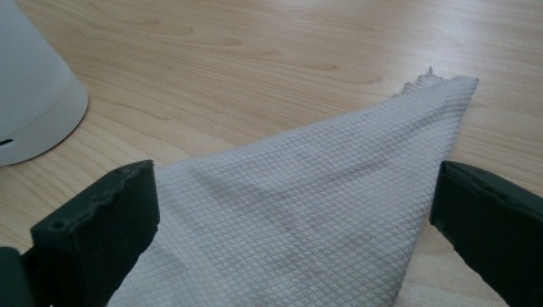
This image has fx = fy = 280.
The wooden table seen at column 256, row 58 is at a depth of 22.2 centimeters.
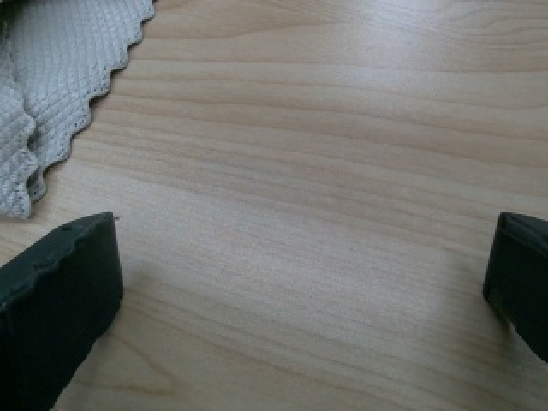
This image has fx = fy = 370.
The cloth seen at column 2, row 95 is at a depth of 12.1 centimeters.
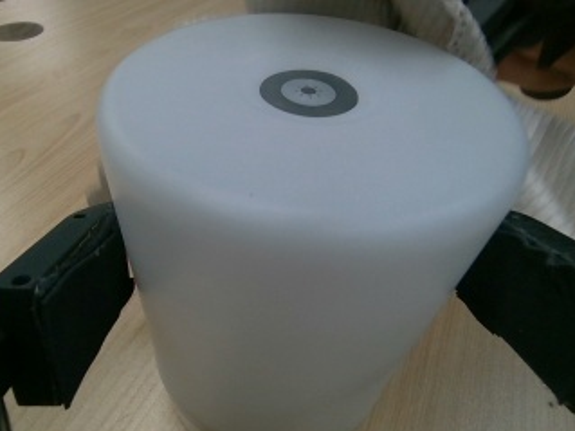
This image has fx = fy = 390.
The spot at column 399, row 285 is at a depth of 6.2 centimeters.
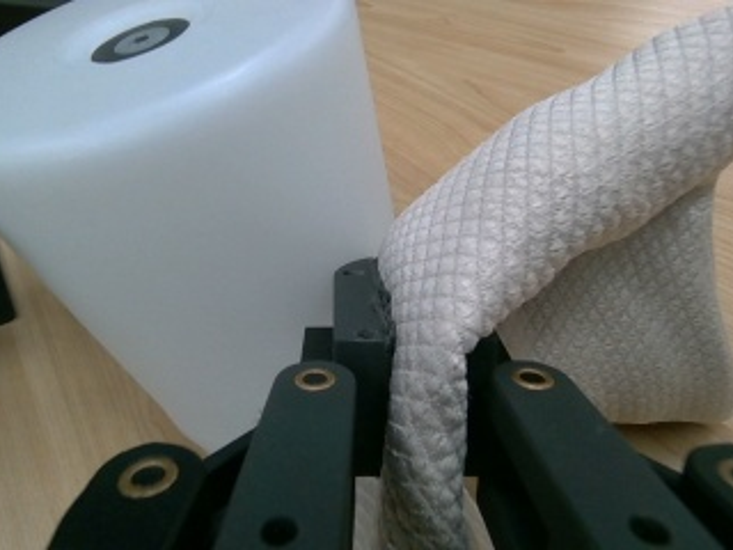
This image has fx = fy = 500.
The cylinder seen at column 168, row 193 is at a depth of 8.1 centimeters.
